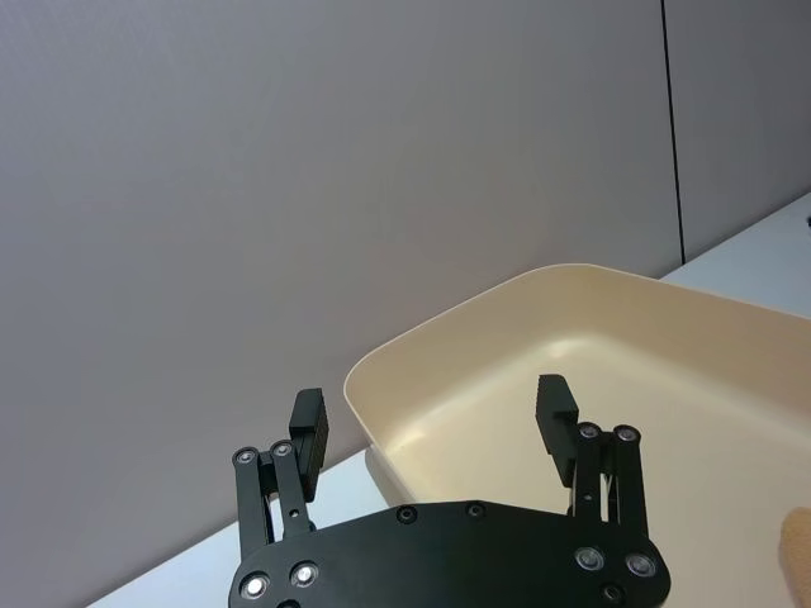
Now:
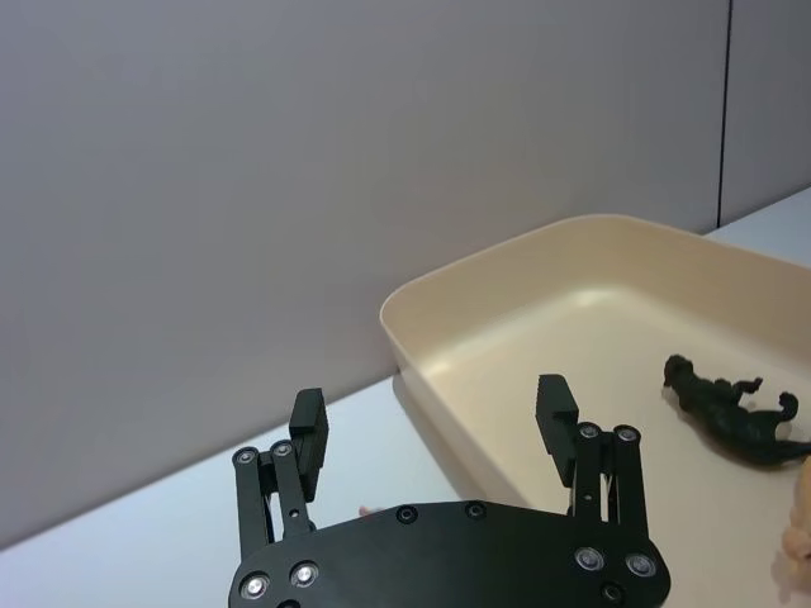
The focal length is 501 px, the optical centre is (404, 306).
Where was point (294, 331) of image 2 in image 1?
[258, 409]
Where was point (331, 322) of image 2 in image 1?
[296, 396]
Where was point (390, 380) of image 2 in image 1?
[363, 453]
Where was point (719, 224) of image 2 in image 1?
[684, 260]
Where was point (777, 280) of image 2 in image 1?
[742, 323]
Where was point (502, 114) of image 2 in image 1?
[455, 174]
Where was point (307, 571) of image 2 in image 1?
on the gripper
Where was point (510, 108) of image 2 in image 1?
[462, 167]
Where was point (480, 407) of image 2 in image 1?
[456, 477]
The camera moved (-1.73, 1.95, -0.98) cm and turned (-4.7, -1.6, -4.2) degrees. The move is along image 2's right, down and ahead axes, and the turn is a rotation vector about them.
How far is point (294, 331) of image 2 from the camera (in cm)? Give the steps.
Match in image 1: (258, 409)
Lens distortion: small
Without the rotation = (258, 409) rotated by (4.7, 1.6, 4.2) degrees = (269, 356)
Shift in x = 269 - 294 = -25 px
Pixels from centre = 269 - 404 = -135 px
Depth = (focal length * move right - pixels from centre * move ahead) / shift = (501 * (-1.73) - (-135) * (-0.98)) / (-25) = (-866.73 - 132.3) / (-25) = -999.03 / (-25) = 40.0 cm
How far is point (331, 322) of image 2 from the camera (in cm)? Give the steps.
Match in image 1: (296, 396)
Lens distortion: small
Without the rotation = (296, 396) rotated by (4.7, 1.6, 4.2) degrees = (307, 346)
Shift in x = 307 - 331 = -24 px
Pixels from centre = 307 - 404 = -97 px
Depth = (focal length * move right - pixels from centre * move ahead) / shift = (501 * (-1.73) - (-97) * (-0.98)) / (-24) = (-866.73 - 95.06) / (-24) = -961.79 / (-24) = 40.1 cm
